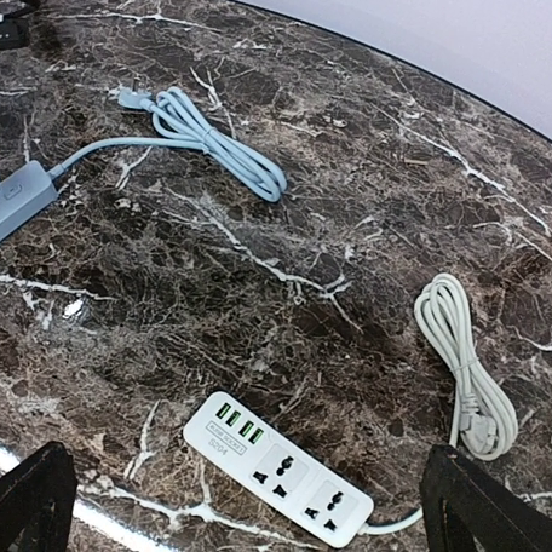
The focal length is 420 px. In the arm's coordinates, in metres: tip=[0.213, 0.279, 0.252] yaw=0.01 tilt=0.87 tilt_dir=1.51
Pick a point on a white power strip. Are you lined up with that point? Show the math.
White power strip: pixel (224, 430)
Going straight down, the gripper lands at: (226, 447)
Offset right in the picture ~ -0.002 m
Offset up in the picture ~ 0.013 m
Picture right, in the arm's axes = (cos(yaw), sin(yaw)) = (cos(0.01), sin(0.01)) = (1.000, 0.010)
Picture up, in the arm's axes = (-sin(yaw), cos(yaw)) = (-0.010, 1.000)
Move = offset right * picture right + offset up * picture up = -0.002 * (1.000, 0.010) + 0.013 * (-0.010, 1.000) = (-0.002, 0.013) m
Target = tip + move = (0.213, 0.279) + (-0.002, 0.013) = (0.211, 0.292) m
Distance to move = sqrt((-0.002)**2 + 0.013**2) = 0.013 m
Lined up (within 0.02 m)? 0.013 < 0.02, so yes
